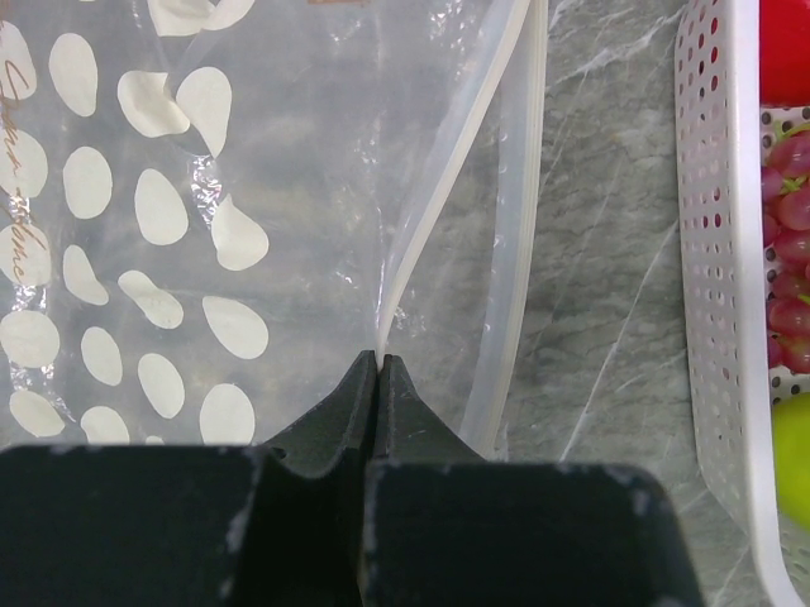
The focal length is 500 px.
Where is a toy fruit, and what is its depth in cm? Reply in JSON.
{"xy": [791, 414], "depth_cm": 25.0}
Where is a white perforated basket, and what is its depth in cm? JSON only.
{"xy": [724, 133], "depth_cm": 19.5}
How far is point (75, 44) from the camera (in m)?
0.25
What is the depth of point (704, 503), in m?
0.29
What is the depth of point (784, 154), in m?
0.23
